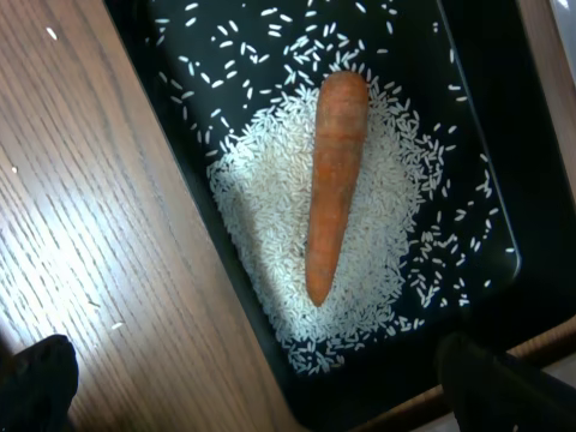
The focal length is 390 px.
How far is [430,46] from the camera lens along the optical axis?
0.24m

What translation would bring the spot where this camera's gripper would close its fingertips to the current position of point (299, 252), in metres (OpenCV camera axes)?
(0.015, -0.012, 0.138)

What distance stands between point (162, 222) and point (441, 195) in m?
0.17

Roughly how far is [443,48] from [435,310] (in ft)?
0.53

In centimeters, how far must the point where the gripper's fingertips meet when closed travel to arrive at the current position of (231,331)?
14.8

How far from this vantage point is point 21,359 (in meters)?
0.07

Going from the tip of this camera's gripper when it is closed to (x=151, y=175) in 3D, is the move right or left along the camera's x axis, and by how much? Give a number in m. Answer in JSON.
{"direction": "left", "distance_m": 0.068}

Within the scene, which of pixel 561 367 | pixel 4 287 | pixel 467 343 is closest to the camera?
pixel 467 343

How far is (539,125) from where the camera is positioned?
220mm

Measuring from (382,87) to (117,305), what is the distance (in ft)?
0.66

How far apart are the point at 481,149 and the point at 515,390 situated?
212 millimetres

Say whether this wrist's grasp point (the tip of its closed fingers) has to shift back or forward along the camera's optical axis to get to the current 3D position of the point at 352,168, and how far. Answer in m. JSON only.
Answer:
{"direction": "forward", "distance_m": 0.118}

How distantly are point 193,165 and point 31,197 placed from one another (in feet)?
0.30

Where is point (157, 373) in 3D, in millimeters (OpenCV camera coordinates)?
(-79, 96, 230)

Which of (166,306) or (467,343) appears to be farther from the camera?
(166,306)

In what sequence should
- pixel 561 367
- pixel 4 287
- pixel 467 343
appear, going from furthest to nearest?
pixel 561 367 → pixel 4 287 → pixel 467 343

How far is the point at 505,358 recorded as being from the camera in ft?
0.26

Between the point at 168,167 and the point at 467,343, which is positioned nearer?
the point at 467,343

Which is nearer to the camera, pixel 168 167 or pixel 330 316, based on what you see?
pixel 168 167

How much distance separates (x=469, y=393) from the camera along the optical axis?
0.08 m

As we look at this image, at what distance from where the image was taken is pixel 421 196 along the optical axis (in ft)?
0.81

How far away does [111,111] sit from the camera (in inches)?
8.04

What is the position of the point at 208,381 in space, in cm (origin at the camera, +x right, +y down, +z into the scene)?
(-5.0, 10.2, 23.7)

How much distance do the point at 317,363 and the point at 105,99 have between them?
0.656ft

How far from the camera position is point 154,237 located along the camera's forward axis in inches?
8.60

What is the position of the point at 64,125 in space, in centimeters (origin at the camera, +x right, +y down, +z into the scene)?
(-12.1, -4.9, 20.0)

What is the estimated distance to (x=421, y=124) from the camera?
241 mm
